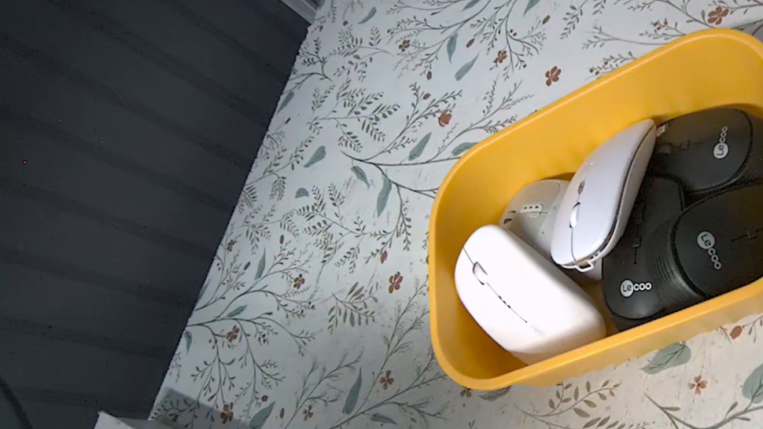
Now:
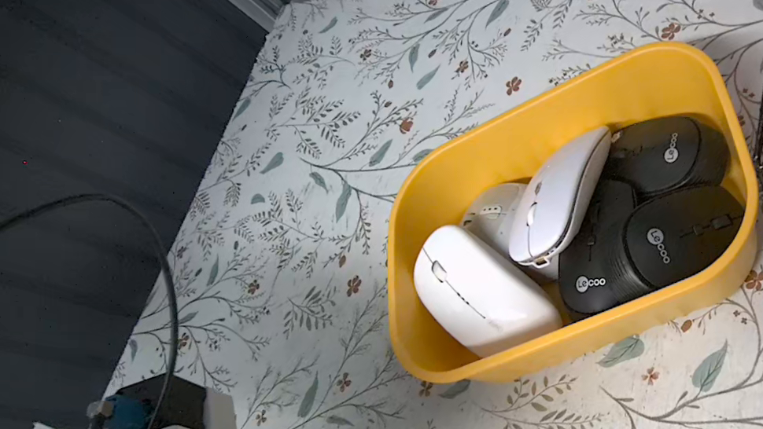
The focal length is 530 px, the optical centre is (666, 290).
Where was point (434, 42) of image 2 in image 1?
[472, 31]
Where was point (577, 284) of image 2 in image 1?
[622, 288]
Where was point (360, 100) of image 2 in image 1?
[400, 92]
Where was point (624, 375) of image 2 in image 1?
[670, 382]
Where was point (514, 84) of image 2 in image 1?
[553, 74]
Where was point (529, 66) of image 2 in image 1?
[569, 55]
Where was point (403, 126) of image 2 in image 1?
[442, 119]
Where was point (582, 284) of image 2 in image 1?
[627, 288]
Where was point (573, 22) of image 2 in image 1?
[614, 7]
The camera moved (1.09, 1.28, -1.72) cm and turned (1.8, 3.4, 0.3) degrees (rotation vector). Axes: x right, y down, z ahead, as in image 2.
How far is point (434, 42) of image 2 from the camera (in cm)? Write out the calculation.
Same point in image 1: (472, 31)
Lens distortion: small, but non-square pixels can throw off triangulation
Depth ~ 53.6 cm
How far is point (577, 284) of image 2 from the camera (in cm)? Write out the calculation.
Same point in image 1: (622, 288)
Lens distortion: small
Without the rotation = (622, 288) rotated by (-1.8, -3.4, -0.3) degrees = (590, 305)
Shift in y = 305 - 284 = 21 px
Pixels from centre = 305 - 290 = 15 px
Depth = (focal length * move down - pixels from centre * move ahead) / shift = (530 * 1.28 - 15 * (-1.72)) / 21 = (678.4 - (-25.8)) / 21 = 704.2 / 21 = 33.5 cm
